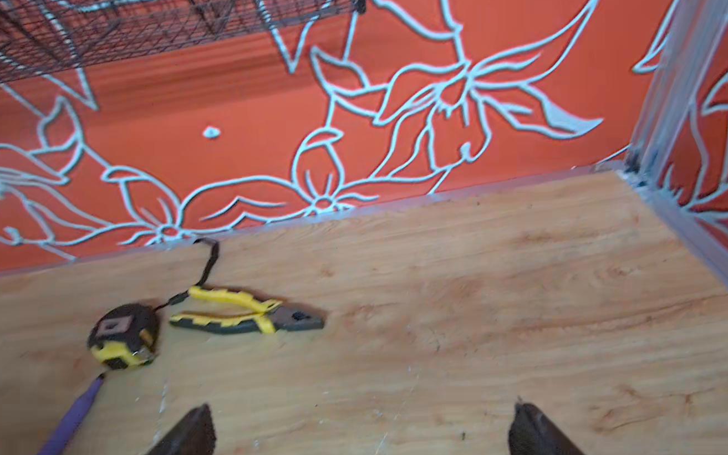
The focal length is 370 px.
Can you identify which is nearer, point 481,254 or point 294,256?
point 481,254

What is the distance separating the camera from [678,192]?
0.503 m

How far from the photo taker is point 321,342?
0.390m

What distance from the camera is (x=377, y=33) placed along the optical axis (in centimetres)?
40.6

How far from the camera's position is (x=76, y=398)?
38.8cm

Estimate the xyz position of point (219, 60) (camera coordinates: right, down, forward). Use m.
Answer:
(-0.163, -0.177, 0.410)

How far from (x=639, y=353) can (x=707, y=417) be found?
5.6 cm

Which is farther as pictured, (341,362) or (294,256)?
(294,256)

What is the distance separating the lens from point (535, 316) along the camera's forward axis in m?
0.375

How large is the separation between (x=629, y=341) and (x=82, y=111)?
624 mm

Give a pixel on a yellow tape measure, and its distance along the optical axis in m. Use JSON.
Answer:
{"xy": [124, 336], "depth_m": 0.391}

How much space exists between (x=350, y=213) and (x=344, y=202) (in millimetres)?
25

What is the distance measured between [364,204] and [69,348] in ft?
1.293

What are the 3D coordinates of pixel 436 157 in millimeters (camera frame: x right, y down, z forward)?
(100, -92, 513)

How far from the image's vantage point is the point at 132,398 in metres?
0.378

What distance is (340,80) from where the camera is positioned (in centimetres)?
43.6

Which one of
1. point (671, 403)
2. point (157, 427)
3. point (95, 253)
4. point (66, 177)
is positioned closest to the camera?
point (671, 403)

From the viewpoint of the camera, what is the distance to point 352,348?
0.380m
